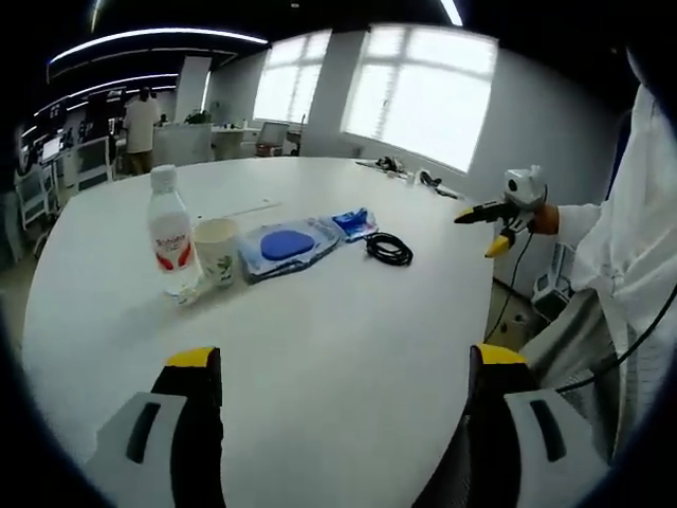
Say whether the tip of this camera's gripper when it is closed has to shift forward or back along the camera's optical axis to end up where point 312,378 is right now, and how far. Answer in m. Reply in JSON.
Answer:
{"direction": "forward", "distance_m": 0.087}

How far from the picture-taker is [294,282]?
0.34 m

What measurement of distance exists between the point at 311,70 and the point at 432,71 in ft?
6.42

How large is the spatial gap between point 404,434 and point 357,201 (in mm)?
678

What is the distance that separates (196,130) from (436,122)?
7.574ft

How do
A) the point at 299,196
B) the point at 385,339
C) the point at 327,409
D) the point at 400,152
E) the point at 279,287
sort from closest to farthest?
the point at 327,409
the point at 385,339
the point at 279,287
the point at 299,196
the point at 400,152

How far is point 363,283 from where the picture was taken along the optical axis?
1.234 ft

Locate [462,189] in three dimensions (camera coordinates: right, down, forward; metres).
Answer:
(1.242, -0.653, 2.065)

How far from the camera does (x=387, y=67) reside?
2049mm

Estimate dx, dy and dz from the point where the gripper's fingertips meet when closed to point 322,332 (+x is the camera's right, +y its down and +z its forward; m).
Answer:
(-0.027, 0.053, 0.146)

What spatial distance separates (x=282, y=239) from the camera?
41.1cm

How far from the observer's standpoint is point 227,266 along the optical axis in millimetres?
275

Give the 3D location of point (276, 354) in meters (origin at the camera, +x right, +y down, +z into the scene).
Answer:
(-0.078, 0.116, 0.226)

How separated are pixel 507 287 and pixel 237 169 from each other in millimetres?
2702

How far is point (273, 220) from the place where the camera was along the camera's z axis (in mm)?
495

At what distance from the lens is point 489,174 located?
72.15 inches

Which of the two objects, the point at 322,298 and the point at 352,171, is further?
the point at 352,171

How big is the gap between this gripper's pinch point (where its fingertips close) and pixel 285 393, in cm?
12.8

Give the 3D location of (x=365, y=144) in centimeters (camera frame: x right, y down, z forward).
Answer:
(25.3, -135.7, 258.8)

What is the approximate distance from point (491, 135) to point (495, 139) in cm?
5.4

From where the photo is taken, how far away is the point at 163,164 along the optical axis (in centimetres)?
104.8

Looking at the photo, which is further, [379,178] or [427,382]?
[379,178]

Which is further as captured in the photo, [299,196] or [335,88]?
[335,88]

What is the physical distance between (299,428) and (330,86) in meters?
3.48

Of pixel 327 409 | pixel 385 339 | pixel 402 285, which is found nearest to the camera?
pixel 327 409

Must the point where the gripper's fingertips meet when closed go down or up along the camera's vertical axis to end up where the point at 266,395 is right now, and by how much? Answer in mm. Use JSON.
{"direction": "down", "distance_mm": 94}

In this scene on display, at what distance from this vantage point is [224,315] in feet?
0.81
